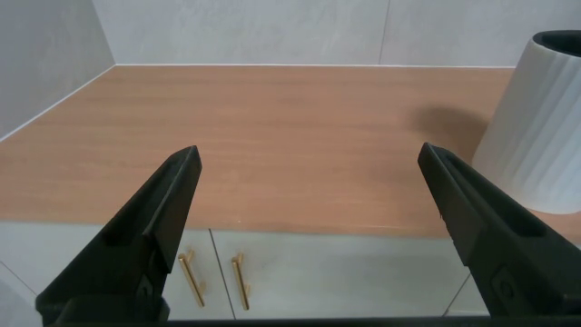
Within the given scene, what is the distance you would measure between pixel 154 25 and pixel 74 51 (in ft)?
0.708

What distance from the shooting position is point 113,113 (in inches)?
24.56

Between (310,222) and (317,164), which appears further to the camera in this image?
(317,164)

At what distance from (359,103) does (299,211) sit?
380 mm

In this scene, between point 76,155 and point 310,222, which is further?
point 76,155

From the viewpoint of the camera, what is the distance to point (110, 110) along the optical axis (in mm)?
636

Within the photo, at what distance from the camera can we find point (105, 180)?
1.445ft

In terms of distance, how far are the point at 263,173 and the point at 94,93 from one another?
1.796ft

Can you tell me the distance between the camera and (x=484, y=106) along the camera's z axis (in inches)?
25.58

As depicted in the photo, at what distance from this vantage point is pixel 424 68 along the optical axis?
86.5 cm

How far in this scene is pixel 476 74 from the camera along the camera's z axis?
818 millimetres

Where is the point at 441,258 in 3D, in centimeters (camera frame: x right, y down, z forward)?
(22.9, 13.8, 43.6)

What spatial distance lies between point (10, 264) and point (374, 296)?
642 mm

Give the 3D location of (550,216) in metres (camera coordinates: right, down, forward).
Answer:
(0.358, 0.069, 0.393)

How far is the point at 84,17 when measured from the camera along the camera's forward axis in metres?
0.752

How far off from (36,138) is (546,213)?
849 mm

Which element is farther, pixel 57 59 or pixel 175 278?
pixel 57 59

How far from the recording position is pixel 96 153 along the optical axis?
497mm

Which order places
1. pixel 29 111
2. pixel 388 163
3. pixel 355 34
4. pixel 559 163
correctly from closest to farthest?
pixel 559 163, pixel 388 163, pixel 29 111, pixel 355 34

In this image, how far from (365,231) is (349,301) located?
0.226 m

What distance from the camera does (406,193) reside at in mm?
419

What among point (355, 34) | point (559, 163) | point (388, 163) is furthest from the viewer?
point (355, 34)

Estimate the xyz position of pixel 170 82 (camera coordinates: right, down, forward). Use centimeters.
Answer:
(-32.0, -22.6, 77.6)
